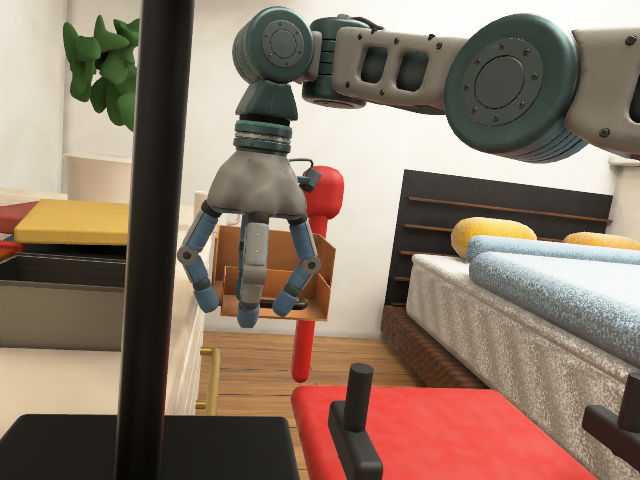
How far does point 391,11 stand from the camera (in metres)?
2.458

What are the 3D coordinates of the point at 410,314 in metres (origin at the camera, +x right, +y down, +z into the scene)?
(0.490, 0.403, 2.472)

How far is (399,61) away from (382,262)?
2.336 meters

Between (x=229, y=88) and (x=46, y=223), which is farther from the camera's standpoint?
(x=229, y=88)

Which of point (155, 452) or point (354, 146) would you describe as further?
point (354, 146)

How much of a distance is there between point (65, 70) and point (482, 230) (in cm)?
220.7

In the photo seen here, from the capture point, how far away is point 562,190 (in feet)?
9.310

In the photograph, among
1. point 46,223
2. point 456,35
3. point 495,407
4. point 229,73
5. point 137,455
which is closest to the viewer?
point 137,455

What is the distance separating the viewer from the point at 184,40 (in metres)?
0.195

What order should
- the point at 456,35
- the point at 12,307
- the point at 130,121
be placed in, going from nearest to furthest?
the point at 12,307 < the point at 130,121 < the point at 456,35

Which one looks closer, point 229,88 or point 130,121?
point 130,121

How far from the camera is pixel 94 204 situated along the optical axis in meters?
0.793

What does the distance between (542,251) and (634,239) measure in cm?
121.7

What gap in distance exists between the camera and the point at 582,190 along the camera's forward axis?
9.396 feet

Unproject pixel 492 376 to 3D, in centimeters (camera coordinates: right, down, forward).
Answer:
(63.7, 50.4, 168.8)

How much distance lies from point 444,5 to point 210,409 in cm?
249.4

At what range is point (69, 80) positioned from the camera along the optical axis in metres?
2.231

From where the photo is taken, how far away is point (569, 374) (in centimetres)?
132.4

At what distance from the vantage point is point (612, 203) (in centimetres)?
291.2

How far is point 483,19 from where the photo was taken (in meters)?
2.559

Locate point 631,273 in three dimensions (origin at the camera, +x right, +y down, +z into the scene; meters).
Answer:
(1.205, 0.130, 1.766)

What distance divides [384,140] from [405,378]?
1287mm

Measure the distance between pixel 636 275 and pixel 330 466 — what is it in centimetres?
154.0
